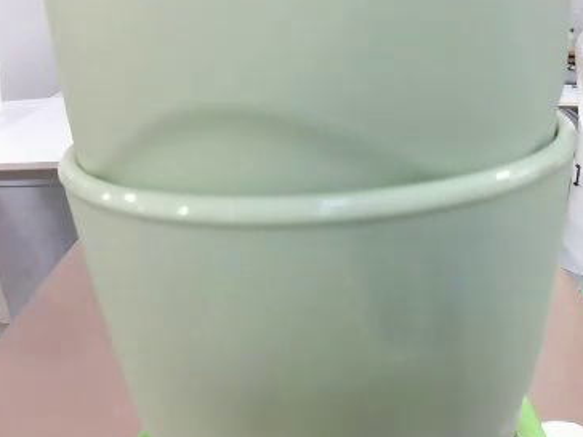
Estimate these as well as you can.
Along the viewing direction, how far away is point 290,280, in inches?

2.4

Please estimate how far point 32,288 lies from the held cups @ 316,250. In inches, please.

96.5

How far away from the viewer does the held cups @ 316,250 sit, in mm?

59

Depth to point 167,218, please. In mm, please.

61

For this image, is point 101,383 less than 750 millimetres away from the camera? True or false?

True.

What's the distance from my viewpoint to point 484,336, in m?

0.069

